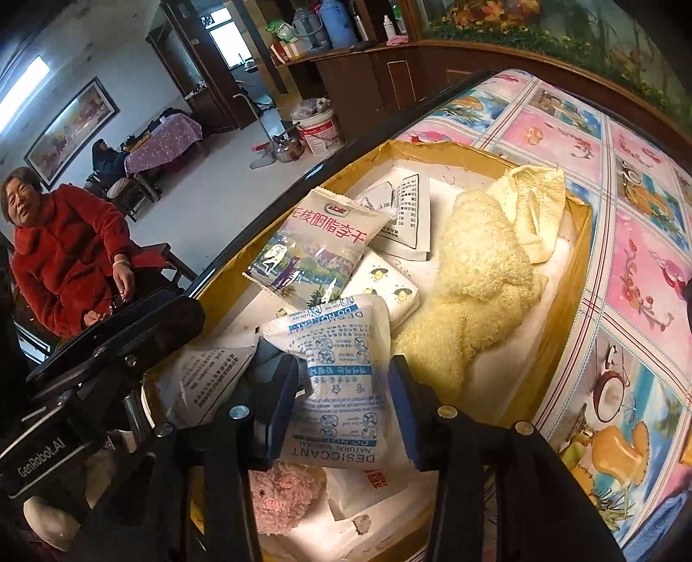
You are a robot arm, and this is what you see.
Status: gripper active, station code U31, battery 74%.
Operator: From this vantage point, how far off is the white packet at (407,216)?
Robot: About 6.6 inches.
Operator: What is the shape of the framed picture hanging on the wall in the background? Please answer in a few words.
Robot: A long rectangle
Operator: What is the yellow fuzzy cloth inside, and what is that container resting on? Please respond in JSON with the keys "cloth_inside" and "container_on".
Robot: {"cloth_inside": "shallow open box", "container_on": "table with a patterned tablecloth"}
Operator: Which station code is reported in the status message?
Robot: The reported station code is U31.
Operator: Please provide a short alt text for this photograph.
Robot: Gripper above a box of assorted household items
